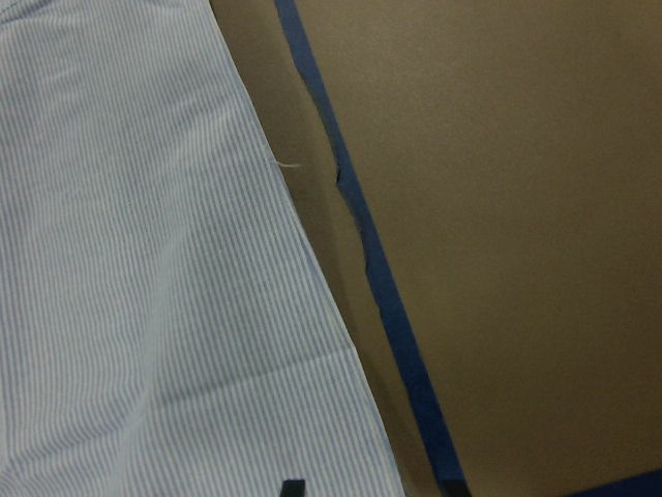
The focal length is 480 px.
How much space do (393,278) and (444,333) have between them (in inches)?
1.13

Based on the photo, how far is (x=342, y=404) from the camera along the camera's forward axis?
178mm

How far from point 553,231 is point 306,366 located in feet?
0.35

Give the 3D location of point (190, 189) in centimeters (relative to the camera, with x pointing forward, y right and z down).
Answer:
(21.0, -6.2, -2.5)

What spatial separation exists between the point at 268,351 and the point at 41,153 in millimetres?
164

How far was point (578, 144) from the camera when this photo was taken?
185 millimetres

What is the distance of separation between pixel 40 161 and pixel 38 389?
115 mm

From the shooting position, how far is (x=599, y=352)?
0.17 metres

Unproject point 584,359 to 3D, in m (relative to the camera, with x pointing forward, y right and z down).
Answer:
(0.167, 0.088, 0.039)

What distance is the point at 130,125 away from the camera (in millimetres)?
235

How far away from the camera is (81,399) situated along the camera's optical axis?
0.673ft

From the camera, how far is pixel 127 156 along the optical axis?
9.09 inches

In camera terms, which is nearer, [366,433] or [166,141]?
[366,433]

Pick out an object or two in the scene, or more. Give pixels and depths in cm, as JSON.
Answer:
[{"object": "shirt", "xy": [155, 290], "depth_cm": 20.8}]

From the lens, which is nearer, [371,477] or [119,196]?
[371,477]

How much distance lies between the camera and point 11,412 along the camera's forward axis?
0.21 m

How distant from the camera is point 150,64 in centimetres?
24.0
